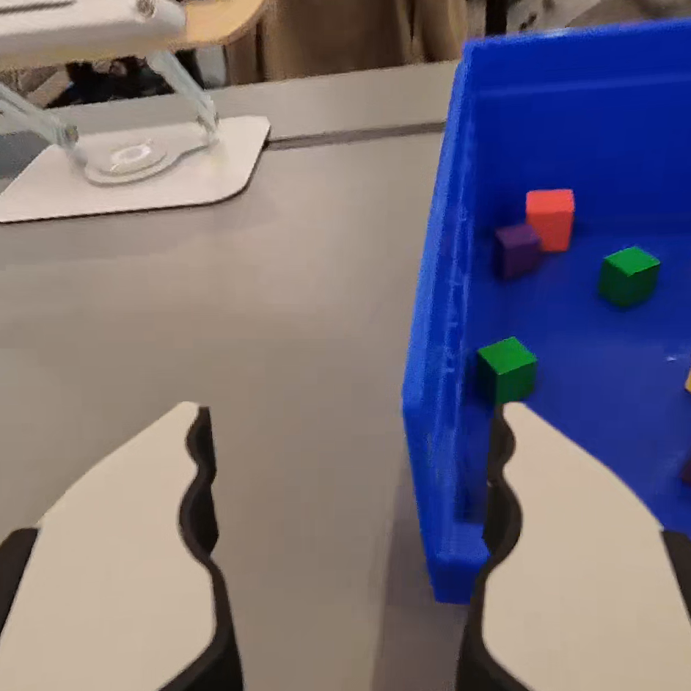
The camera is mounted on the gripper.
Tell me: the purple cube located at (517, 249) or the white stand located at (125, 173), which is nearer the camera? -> Pretty sure it's the purple cube.
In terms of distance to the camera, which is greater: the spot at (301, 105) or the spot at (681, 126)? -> It's the spot at (301, 105).
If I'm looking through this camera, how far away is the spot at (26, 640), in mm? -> That's 67 millimetres.
